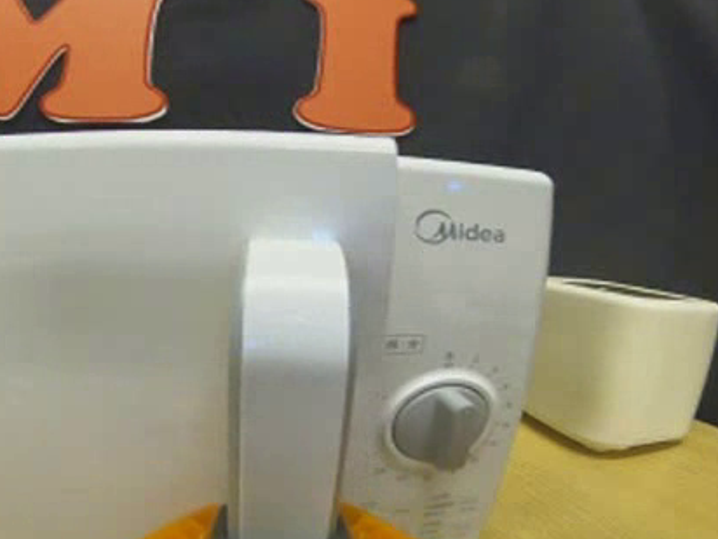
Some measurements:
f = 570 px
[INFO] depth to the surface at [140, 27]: 60.2 centimetres
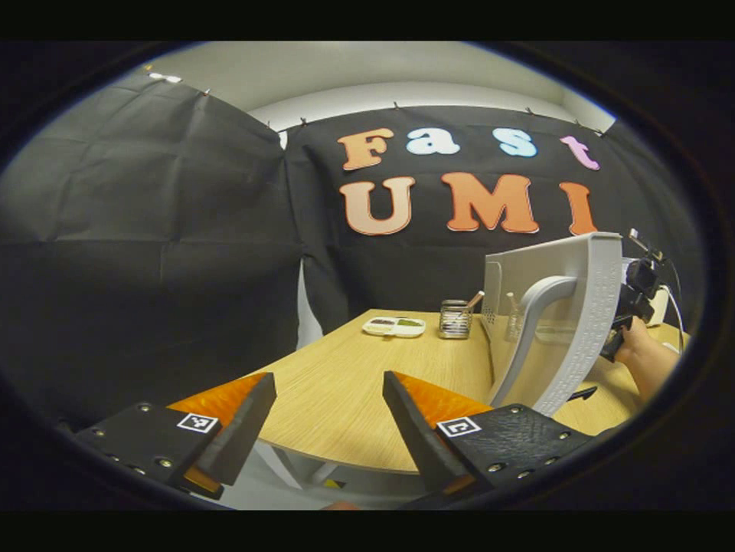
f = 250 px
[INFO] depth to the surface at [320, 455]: 18.2 centimetres
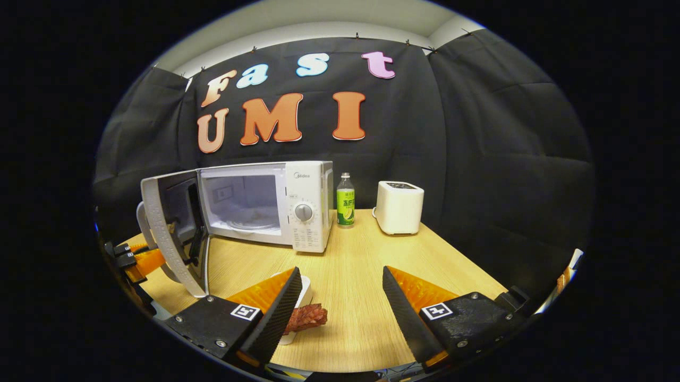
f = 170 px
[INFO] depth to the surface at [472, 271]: 25.4 centimetres
